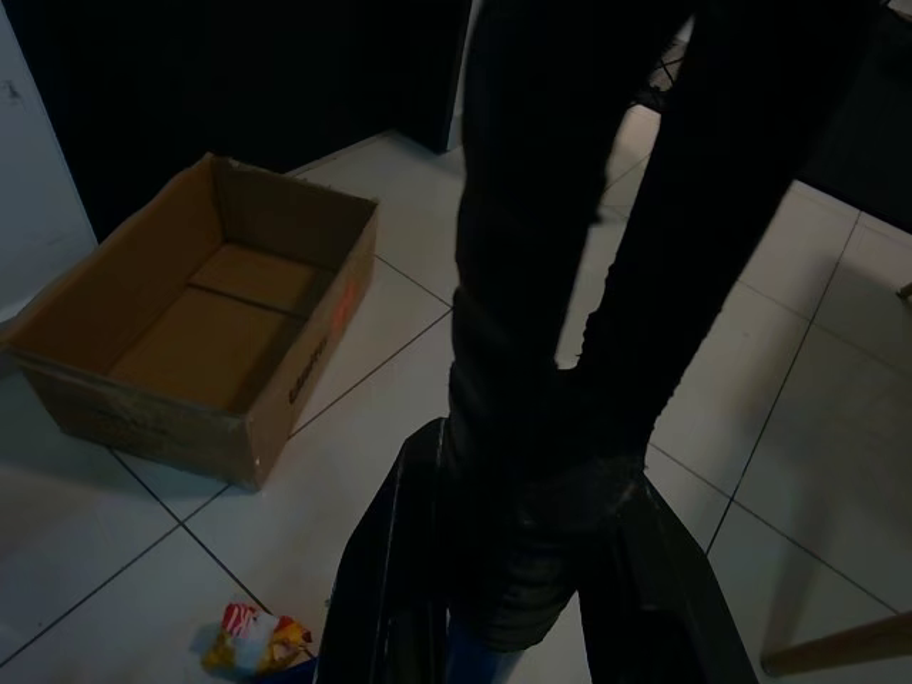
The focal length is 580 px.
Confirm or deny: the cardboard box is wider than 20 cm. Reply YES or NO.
YES
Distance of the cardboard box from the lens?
93.9 cm
